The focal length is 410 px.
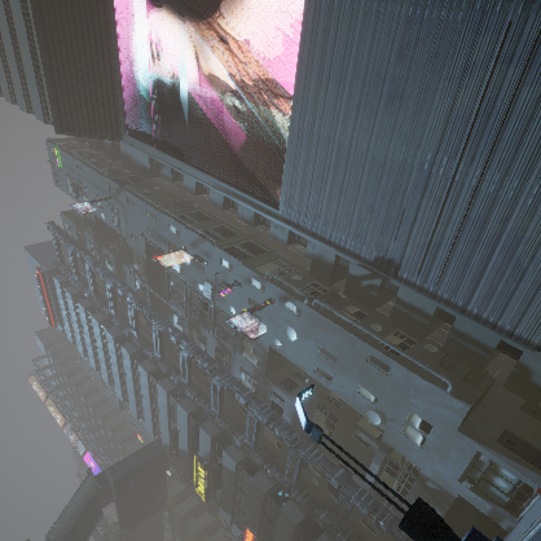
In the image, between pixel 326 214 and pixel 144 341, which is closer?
pixel 326 214

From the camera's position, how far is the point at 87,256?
134 ft

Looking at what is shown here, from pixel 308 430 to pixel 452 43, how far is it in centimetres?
1202

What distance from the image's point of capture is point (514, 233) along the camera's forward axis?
13105 mm

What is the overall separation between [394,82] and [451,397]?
12908mm

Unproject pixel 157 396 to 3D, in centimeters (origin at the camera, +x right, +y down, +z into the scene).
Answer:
(-1028, 1160, 3651)

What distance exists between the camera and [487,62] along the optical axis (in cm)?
1269

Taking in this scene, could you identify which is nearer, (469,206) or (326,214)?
(469,206)

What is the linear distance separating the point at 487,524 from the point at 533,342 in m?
11.0

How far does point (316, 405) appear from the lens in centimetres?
2725

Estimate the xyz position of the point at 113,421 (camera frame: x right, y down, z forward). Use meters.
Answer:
(-23.77, 23.01, 60.39)

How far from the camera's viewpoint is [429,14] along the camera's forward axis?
13563 millimetres

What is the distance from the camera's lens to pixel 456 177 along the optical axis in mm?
14034

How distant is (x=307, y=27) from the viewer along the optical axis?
16.8 m

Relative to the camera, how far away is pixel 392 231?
16.2 m

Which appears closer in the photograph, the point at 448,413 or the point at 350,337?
the point at 448,413

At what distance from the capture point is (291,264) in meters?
26.9

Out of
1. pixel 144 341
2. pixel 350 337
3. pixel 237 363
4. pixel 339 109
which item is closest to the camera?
pixel 339 109

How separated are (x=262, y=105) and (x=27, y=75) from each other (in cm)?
1966

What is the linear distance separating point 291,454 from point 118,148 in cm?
2932

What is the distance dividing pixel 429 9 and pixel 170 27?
138 ft

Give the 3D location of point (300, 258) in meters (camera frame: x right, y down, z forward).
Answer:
(2.27, -0.70, 31.10)

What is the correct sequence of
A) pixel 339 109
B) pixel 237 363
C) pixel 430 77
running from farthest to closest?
pixel 237 363 → pixel 339 109 → pixel 430 77
